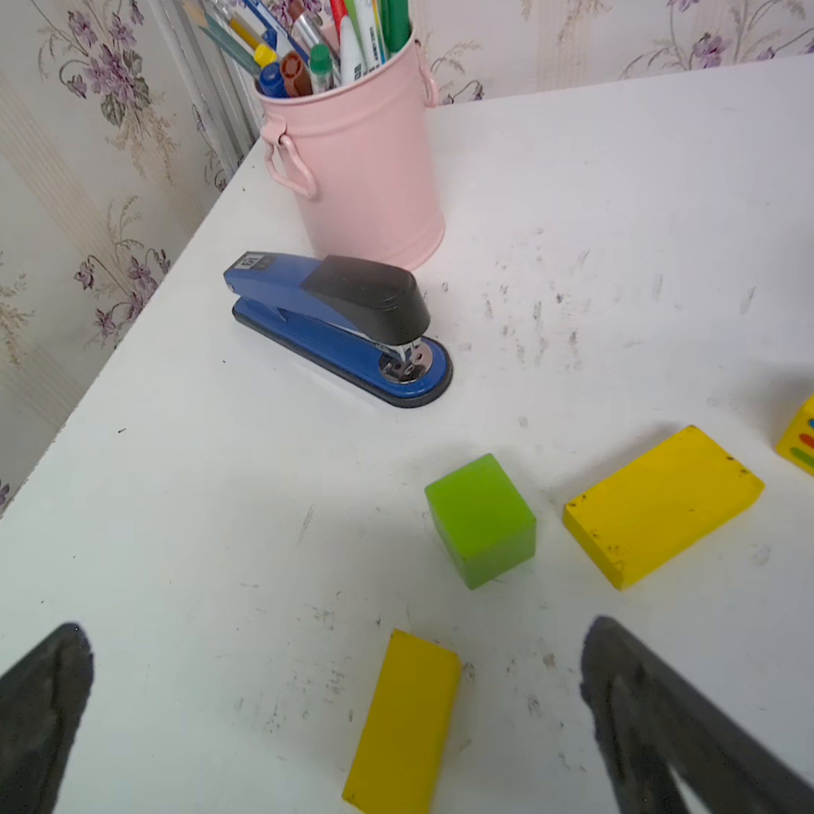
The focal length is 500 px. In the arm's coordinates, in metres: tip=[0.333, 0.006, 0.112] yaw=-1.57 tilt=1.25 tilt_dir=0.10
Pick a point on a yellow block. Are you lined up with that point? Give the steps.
Yellow block: at (405, 719)
Where the gripper would land if lowered vertically: (419, 734)
Error right in the image ≈ -0.005 m
Error up in the image ≈ 0.004 m
Image right, in the arm's axes = (cos(yaw), sin(yaw)) = (cos(-1.57), sin(-1.57)) = (0.001, -1.000)
Image up, in the arm's axes = (-sin(yaw), cos(yaw)) = (1.000, 0.001)
Move = error right · image right + error up · image up = -0.005 · (0.001, -1.000) + 0.004 · (1.000, 0.001) = (0.004, 0.005) m
Goal = tip + move = (0.333, 0.006) + (0.004, 0.005) = (0.337, 0.011) m
Distance to move = √(0.004² + 0.005²) = 0.006 m
Lined up (within 0.02 m)? 0.006 < 0.02, so yes
